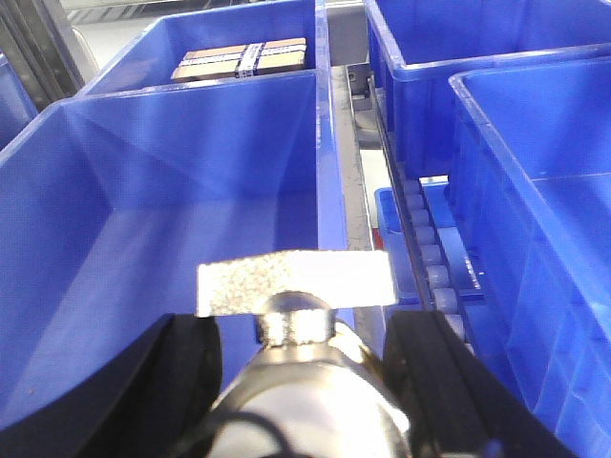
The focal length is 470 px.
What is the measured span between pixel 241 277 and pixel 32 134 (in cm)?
53.2

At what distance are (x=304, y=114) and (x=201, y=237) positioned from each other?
20.7 centimetres

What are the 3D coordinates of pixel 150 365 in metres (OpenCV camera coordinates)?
(-0.028, 0.031, 0.092)

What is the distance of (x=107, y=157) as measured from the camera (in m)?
0.640

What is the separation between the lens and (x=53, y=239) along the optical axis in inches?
21.90

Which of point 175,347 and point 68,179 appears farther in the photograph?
point 68,179

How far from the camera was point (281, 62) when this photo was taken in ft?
2.756

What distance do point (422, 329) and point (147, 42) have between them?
892 mm

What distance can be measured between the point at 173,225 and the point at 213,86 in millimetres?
195

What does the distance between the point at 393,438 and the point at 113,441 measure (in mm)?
47

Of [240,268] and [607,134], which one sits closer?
[240,268]

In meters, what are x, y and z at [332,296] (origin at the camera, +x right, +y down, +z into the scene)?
(0.009, 0.020, 0.105)

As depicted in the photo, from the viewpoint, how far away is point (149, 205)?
0.674 m

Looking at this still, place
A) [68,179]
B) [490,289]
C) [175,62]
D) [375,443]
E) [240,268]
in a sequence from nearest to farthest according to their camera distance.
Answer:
1. [375,443]
2. [240,268]
3. [490,289]
4. [68,179]
5. [175,62]

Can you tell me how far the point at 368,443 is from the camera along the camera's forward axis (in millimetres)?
82

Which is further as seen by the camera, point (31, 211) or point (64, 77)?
point (64, 77)

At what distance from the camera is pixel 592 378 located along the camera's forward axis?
0.273 meters

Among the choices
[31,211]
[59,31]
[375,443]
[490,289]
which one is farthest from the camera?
[59,31]

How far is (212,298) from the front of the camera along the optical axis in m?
0.108

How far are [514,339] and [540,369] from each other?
5.6cm

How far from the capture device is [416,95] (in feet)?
1.898

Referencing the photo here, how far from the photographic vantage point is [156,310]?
506 millimetres

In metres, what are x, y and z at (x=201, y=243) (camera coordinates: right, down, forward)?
(-0.118, 0.046, 0.602)
